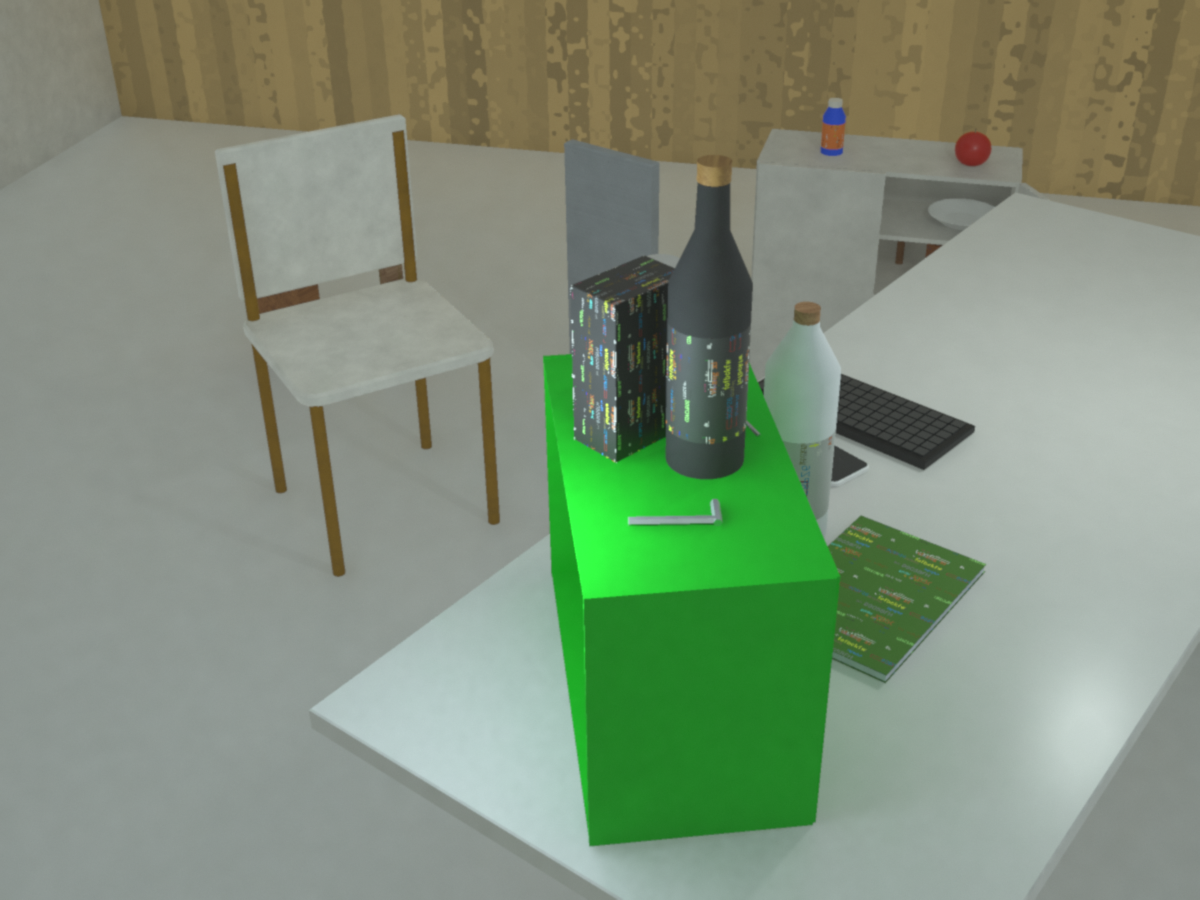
[request] Which is closer to where the photo was taken from, the hex key @ (x=681, y=519) or the book @ (x=892, y=594)? Use a full sentence.
[reply] Between the book @ (x=892, y=594) and the hex key @ (x=681, y=519), the nearer to the camera turns out to be the hex key.
[request] Depth comparison between the bottle @ (x=708, y=337) and the spot at pixel (x=910, y=320): which is farther? Use a full sentence.
[reply] Of the bottle @ (x=708, y=337) and the spot at pixel (x=910, y=320), the one sitting further away is the spot at pixel (x=910, y=320).
[request] camera-to-spot at pixel (x=812, y=381) minus camera-to-box @ (x=620, y=357) in m? Use a full sentence.
[reply] Along the optical axis, the spot at pixel (x=812, y=381) is offset behind the box @ (x=620, y=357) by 0.3 metres.
[request] How much distance separates the camera from the spot at pixel (x=870, y=393) in m? Use a full sentence.
[reply] From the lens, the spot at pixel (x=870, y=393) is about 2.0 metres away.
